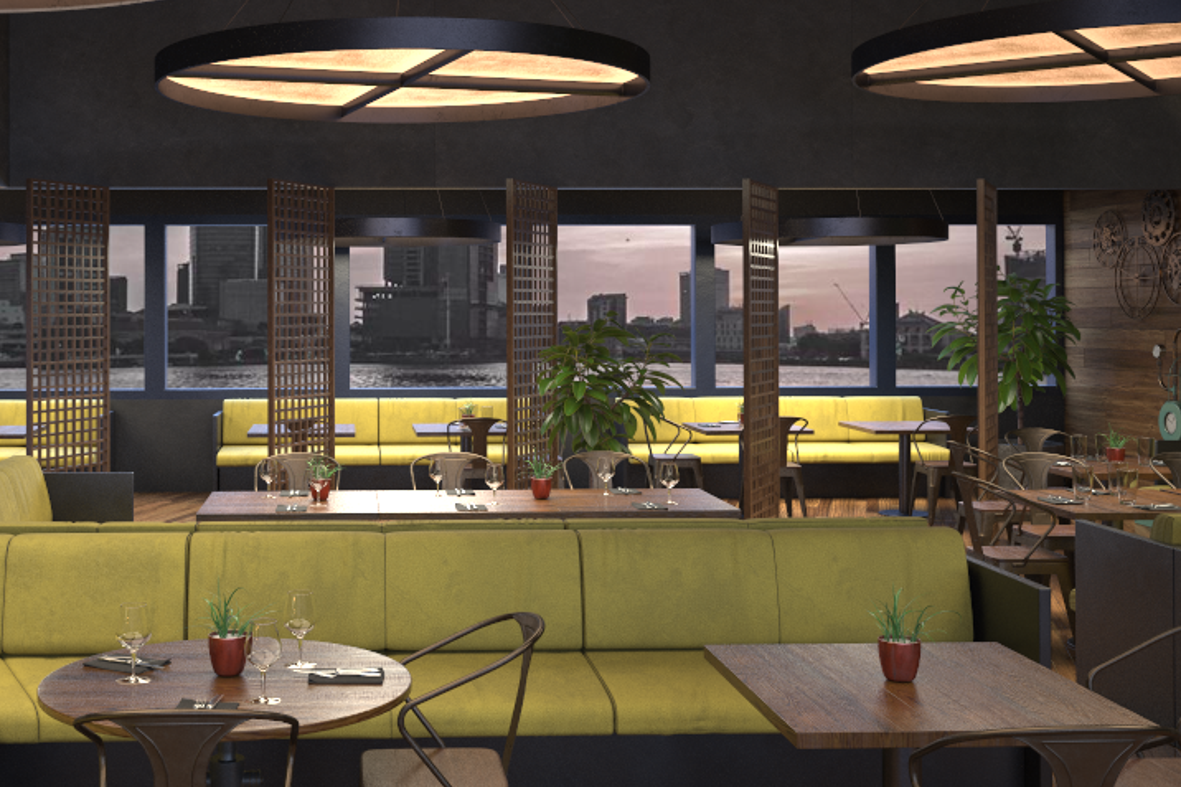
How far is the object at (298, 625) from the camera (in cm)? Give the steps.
Opposite edges: (300, 590), (300, 670)
True size ≈ 22.6 cm
Apparent size = 670 - 590 = 80 px
Focal length ≈ 1460 px
Depth = focal length × true size / apparent size = 1460 × 22.6 / 80 = 412.4 cm
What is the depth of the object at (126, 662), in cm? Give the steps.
Opposite edges: (86, 657), (167, 666)
True size ≈ 23.1 cm
Apparent size = √((167 - 86)² + (666 - 657)²) = 81 px
Depth = focal length × true size / apparent size = 1460 × 23.1 / 81 = 416.4 cm
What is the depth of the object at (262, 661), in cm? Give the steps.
Opposite edges: (268, 616), (259, 703)
True size ≈ 22.5 cm
Apparent size = √((268 - 259)² + (703 - 616)²) = 87 px
Depth = focal length × true size / apparent size = 1460 × 22.5 / 87 = 377.6 cm
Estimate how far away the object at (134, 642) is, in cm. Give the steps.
Opposite edges: (134, 603), (134, 685)
True size ≈ 22.1 cm
Apparent size = 685 - 603 = 82 px
Depth = focal length × true size / apparent size = 1460 × 22.1 / 82 = 393.5 cm
